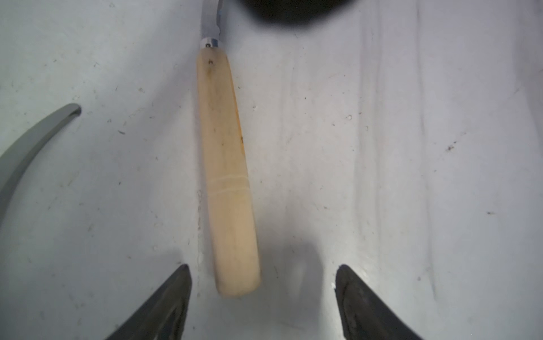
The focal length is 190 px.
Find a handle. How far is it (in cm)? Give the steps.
Position in the image: (227, 178)
Edges: (214, 47), (240, 295)
Size in the image = sqrt((240 - 214)**2 + (295 - 47)**2) = 249 px
Actual size ~ 13.1 cm
Distance from the camera = focal length * actual size / size in the image = 190 * 13.1 / 249 = 10.0 cm
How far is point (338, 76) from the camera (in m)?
0.139
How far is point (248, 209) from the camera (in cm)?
9.8
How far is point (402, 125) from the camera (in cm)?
13.3
